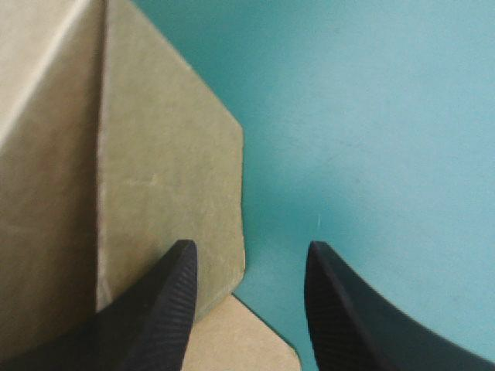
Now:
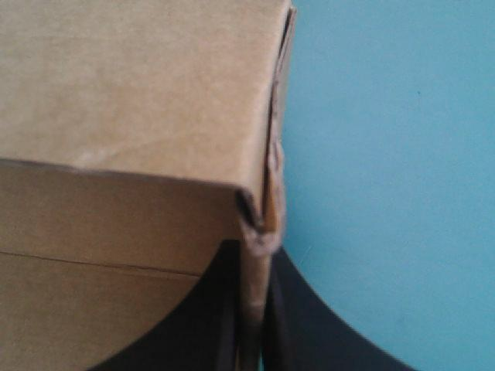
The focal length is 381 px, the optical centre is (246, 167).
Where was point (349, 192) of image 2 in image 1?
[419, 167]
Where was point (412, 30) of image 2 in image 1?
out of view
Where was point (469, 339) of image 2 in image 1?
out of view
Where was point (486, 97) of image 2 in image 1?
out of view
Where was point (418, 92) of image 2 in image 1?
out of view
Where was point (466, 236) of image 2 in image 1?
out of view
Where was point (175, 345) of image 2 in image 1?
on the gripper
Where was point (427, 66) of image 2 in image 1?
out of view
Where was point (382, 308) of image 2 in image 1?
[430, 288]
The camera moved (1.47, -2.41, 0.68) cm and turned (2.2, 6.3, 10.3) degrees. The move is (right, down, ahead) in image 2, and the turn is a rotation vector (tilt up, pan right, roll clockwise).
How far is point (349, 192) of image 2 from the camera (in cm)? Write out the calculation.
In image 1: (419, 167)
Lens distortion: small
Corrected for the turn = (419, 167) rotated by (-2.2, -6.3, -10.3) degrees = (369, 155)
Disparity in y = 155 - 192 = -37 px
Pixels from centre = 155 - 167 = -12 px
Depth = (focal length · move down - pixels from centre · move ahead) / disparity = (381 · (-2.41) - (-12) · 0.68) / (-37) = (-918.21 - (-8.16)) / (-37) = -910.05 / (-37) = 24.6 cm
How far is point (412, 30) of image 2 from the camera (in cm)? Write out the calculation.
In image 1: out of view, so can't triangulate
Estimated depth ≈ 25.4 cm
